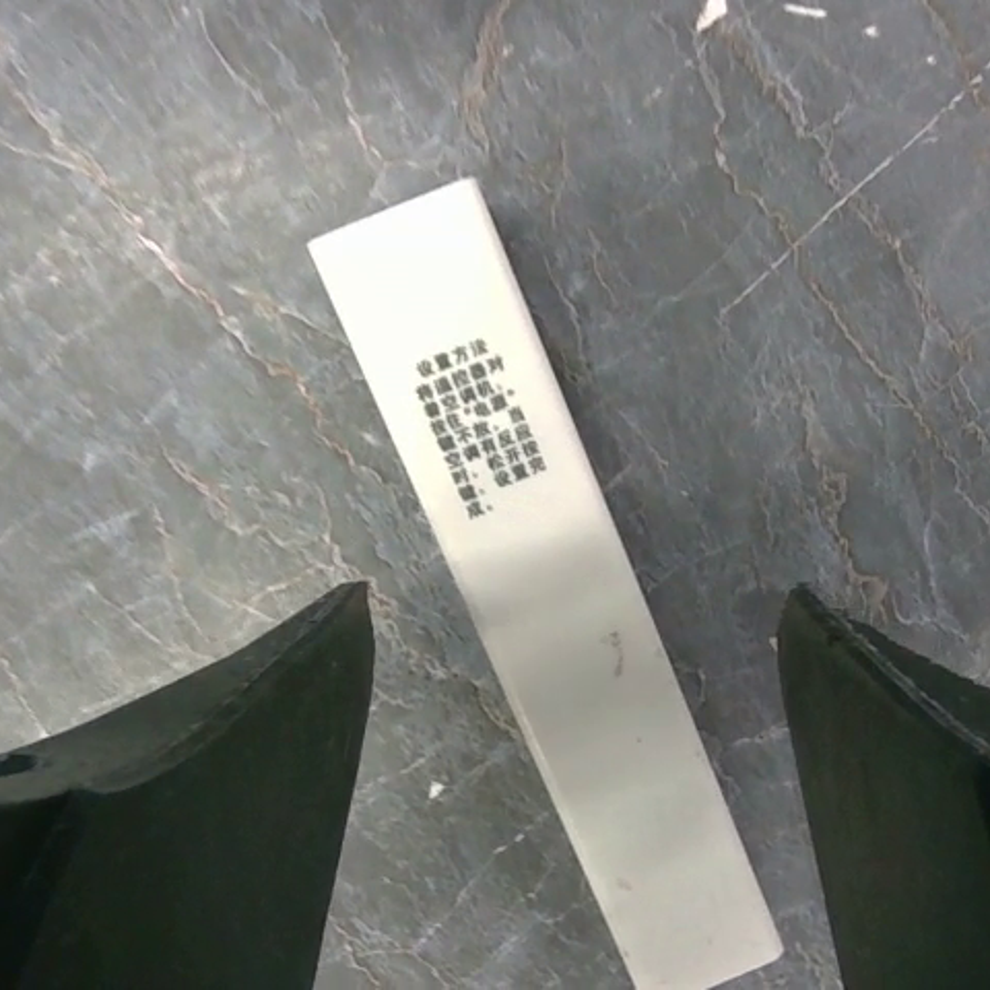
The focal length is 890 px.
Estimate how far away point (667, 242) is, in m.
0.169
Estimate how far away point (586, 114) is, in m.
0.164
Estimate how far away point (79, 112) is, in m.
0.157
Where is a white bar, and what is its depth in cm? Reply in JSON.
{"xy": [417, 269], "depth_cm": 14.1}
